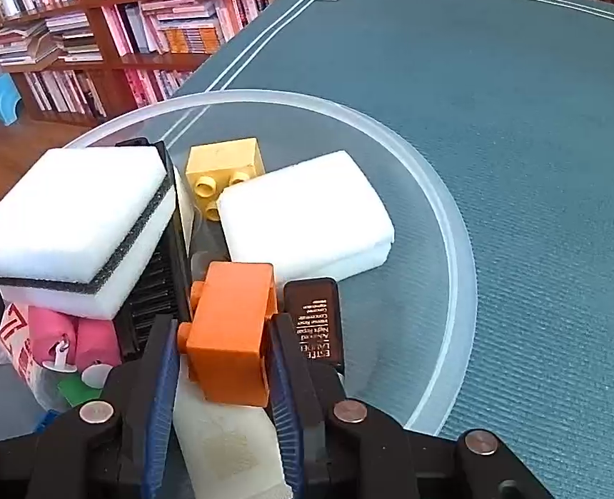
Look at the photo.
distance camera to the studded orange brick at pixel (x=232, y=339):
4.2 in.
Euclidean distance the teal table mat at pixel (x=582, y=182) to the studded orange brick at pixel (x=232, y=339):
7.6 in.
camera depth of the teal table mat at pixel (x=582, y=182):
7.6 in.
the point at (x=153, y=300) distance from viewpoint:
5.1 in.
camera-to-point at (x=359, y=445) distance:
2.9 in.
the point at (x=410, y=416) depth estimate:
4.3 in.
